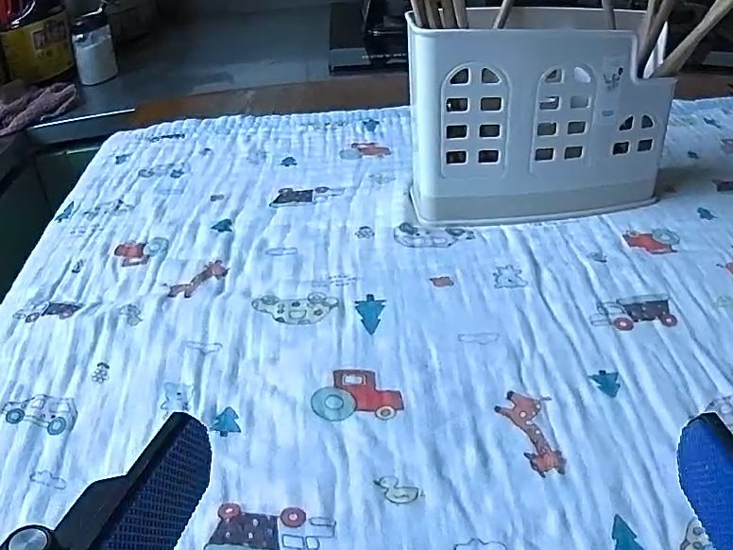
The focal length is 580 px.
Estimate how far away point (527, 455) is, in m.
0.263
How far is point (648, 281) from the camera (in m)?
0.365
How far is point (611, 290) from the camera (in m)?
0.359
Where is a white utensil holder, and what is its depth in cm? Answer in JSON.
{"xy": [535, 119], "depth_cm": 38.2}
